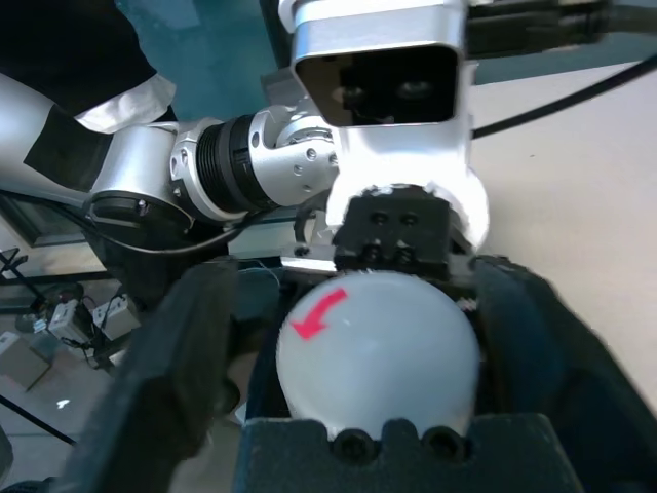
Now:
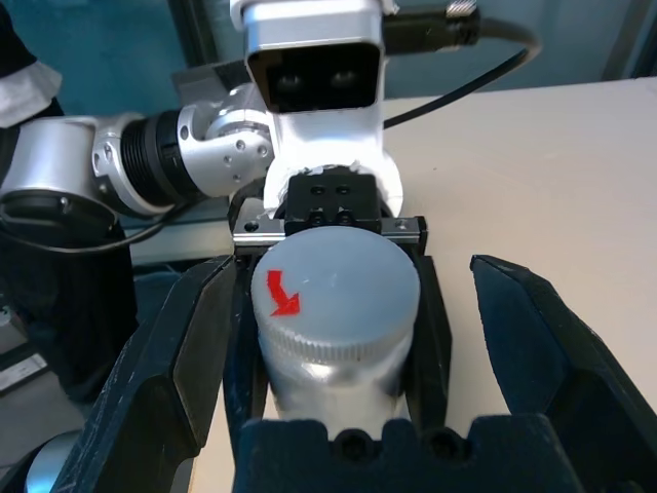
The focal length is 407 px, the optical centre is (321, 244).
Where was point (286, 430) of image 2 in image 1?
on the gripper
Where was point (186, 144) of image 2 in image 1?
[256, 151]
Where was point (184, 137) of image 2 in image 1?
[255, 144]
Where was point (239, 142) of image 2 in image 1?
[310, 150]
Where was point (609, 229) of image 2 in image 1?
out of view
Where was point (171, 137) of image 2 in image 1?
[243, 142]
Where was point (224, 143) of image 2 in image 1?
[294, 151]
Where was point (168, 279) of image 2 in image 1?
[262, 275]
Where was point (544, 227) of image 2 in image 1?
out of view
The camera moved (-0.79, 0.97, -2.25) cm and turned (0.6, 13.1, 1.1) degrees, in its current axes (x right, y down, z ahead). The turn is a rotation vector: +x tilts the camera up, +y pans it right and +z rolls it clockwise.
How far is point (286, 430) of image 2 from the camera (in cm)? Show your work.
Same point in image 1: it moves with the camera, so can't triangulate
Depth: about 6.2 cm
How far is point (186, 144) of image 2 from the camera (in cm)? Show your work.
Same point in image 1: (256, 151)
Lens distortion: small
Without the rotation = (256, 151) rotated by (-0.6, -13.1, -1.1) degrees = (154, 152)
Parallax in x = 154 - 186 = -32 px
Pixels from centre = 154 - 321 = -167 px
Depth = (focal length * move right - pixels from centre * move ahead) / parallax = (407 * (-0.79) - (-167) * (-2.25)) / (-32) = (-321.53 - 375.75) / (-32) = -697.28 / (-32) = 21.8 cm
